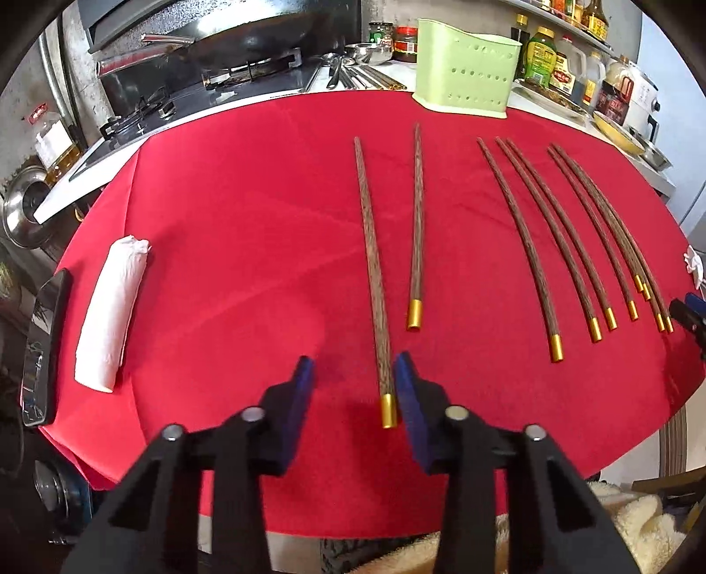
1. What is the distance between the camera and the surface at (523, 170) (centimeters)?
22 cm
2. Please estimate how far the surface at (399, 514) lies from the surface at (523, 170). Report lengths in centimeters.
30 cm
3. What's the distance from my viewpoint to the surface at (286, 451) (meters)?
0.07 m
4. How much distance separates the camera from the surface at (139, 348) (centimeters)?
14 cm
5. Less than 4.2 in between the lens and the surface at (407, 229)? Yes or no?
no
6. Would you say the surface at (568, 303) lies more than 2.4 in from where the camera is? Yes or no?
yes
